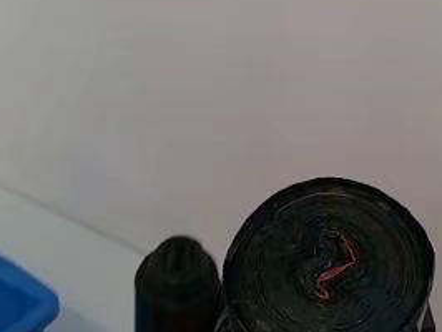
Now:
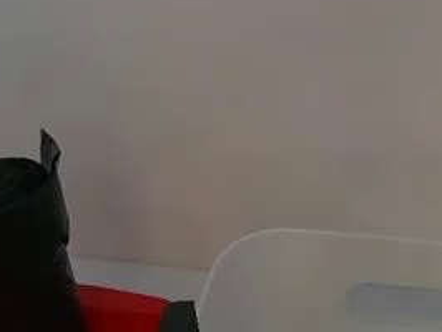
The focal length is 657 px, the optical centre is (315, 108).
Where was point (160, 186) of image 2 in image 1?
[433, 309]
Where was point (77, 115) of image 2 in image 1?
hidden
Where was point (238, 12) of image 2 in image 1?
out of view
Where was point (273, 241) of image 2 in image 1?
out of view
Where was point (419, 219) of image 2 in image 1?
out of view
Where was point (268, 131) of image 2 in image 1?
out of view
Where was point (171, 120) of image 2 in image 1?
out of view
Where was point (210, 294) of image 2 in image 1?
out of view
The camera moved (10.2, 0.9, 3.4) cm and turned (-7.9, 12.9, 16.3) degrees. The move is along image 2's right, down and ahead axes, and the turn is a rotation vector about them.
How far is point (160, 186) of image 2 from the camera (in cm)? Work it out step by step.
In image 1: (433, 309)
Lens distortion: small
Corrected for the turn = (433, 309) rotated by (7.9, -12.9, -16.3) degrees = (321, 193)
Disparity in x = 321 - 160 = 161 px
Pixels from centre = 321 - 315 = 6 px
Depth = (focal length * move right - pixels from centre * move ahead) / disparity = (657 * 10.2 - 6 * 3.4) / 161 = (6701.4 - 20.4) / 161 = 6681 / 161 = 41.5 cm
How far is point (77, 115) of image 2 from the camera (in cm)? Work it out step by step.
In image 1: hidden, so can't triangulate
Estimated depth ≈ 38.4 cm
